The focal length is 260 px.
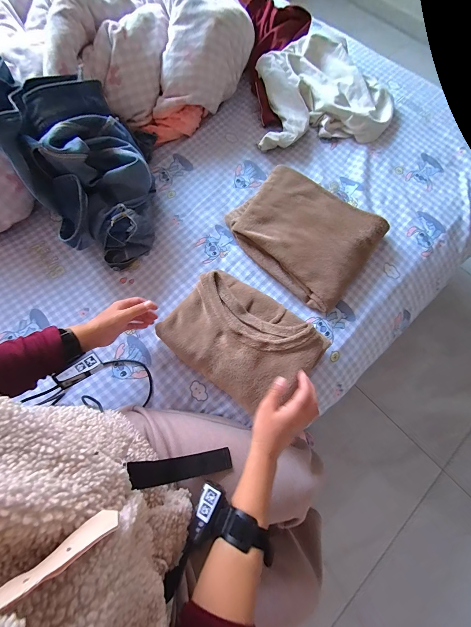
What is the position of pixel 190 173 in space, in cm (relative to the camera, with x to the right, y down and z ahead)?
(-13.0, -40.6, 76.3)

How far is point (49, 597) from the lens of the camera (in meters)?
0.161

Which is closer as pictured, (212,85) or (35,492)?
(35,492)

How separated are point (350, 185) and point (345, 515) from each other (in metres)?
1.228

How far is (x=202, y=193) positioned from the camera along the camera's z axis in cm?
73.9

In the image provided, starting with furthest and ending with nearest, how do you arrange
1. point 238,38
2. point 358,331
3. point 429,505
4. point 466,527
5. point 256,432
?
1. point 429,505
2. point 466,527
3. point 238,38
4. point 358,331
5. point 256,432

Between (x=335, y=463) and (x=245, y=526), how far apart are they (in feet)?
3.201

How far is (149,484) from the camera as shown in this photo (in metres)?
0.357

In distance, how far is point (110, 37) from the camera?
653 millimetres

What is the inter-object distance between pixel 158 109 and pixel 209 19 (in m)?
0.246

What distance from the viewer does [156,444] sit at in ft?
1.439

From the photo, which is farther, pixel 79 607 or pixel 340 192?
pixel 340 192

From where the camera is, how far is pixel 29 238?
70.4 cm

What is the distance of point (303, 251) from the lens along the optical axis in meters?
0.626

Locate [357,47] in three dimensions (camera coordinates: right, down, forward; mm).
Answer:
(426, -934, 923)

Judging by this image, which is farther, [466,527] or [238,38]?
[466,527]

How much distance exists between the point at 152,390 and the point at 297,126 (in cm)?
80.7

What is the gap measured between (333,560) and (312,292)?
107.7cm

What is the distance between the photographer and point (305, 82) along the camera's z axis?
80.3 cm

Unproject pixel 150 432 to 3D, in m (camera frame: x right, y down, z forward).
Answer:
(-0.145, 0.203, 0.451)

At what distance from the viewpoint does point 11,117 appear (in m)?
0.503

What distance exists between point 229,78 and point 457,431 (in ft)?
5.074

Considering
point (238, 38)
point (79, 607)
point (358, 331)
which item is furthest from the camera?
point (238, 38)
